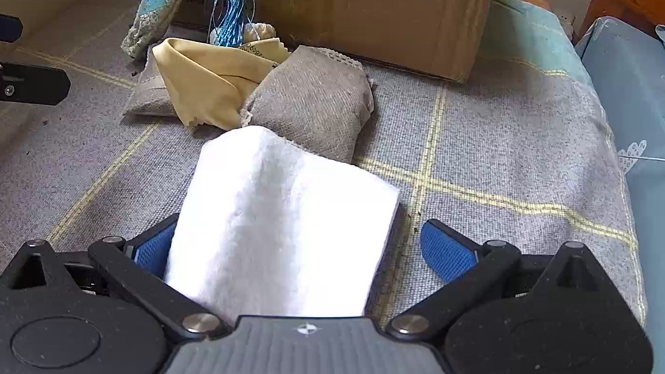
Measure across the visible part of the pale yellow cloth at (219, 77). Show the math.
Real size ≈ 4.4 cm
Edges: (219, 127), (220, 46)
Size in the image = √((220 - 219)² + (127 - 46)²) = 81 px
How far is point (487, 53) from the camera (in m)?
0.27
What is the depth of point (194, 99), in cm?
17.8
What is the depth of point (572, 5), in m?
0.95
